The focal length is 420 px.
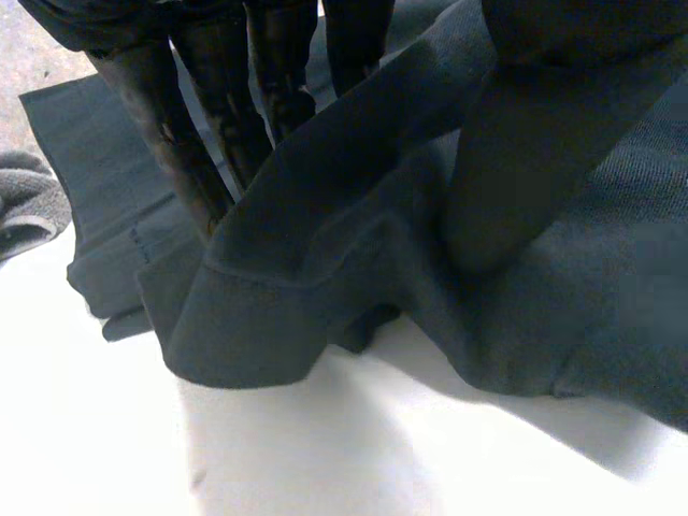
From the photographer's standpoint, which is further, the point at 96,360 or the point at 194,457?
the point at 96,360

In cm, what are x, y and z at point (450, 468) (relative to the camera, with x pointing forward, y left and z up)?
(10.8, -2.7, -5.3)

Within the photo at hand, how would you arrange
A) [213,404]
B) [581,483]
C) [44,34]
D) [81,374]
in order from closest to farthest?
[581,483], [213,404], [81,374], [44,34]

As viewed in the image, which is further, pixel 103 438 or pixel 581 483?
pixel 103 438

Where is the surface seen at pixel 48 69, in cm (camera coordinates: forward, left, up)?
(52.8, 37.4, 24.3)

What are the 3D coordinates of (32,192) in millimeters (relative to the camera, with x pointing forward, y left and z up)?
(328, 245, 54)

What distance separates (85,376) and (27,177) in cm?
24.2

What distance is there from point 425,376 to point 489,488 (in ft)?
0.119

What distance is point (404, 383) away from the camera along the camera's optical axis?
13.1cm

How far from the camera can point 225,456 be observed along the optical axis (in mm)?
128

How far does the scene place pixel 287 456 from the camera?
12.3 centimetres

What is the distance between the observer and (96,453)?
14.1cm

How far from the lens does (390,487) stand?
108 mm

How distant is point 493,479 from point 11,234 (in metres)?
0.354

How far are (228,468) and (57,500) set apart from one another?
0.057m

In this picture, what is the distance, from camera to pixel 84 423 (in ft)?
0.503

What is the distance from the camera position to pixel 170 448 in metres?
0.135

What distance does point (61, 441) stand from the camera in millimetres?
149

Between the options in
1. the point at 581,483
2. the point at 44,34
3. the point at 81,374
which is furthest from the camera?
the point at 44,34

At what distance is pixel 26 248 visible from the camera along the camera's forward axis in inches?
11.98

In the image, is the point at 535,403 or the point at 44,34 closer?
the point at 535,403

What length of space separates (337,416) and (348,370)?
0.017m

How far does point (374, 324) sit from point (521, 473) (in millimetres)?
63
